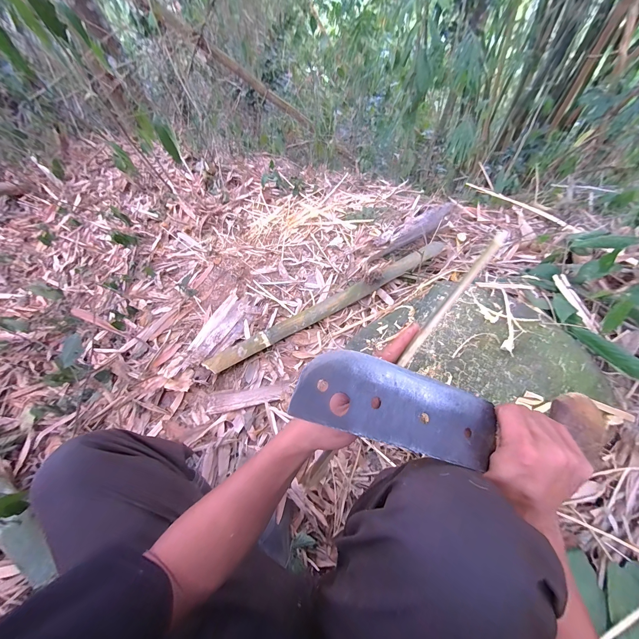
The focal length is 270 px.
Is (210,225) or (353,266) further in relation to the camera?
(210,225)

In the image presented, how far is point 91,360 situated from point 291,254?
90.9cm

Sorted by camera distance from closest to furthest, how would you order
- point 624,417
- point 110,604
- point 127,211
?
point 110,604, point 624,417, point 127,211

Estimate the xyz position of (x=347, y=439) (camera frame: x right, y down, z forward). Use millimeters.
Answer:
(27, 116, 266)

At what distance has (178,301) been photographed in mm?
1183

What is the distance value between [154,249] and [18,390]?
30.32 inches

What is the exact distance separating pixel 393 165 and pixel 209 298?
1.545m

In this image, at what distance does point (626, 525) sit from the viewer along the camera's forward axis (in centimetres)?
49.5

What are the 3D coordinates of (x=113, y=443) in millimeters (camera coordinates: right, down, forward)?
(-314, 188, 417)

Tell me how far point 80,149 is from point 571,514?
3.147m

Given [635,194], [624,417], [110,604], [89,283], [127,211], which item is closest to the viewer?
[110,604]

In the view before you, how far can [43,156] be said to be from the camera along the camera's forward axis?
1615 mm

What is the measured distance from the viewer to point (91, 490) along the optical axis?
385 mm

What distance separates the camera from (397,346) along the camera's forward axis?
0.871 ft

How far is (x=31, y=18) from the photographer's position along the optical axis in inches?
35.39

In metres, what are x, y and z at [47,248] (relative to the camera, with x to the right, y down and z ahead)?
(-1.391, -0.362, 1.402)

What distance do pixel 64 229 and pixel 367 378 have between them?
190.3cm

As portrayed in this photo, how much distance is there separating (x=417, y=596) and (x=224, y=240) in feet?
4.831

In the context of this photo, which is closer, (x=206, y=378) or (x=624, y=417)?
(x=624, y=417)

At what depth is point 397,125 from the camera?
1.670 metres

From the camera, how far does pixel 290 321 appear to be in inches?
38.93

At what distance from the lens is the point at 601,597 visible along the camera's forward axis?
18.27 inches

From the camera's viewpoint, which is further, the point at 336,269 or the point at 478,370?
the point at 336,269
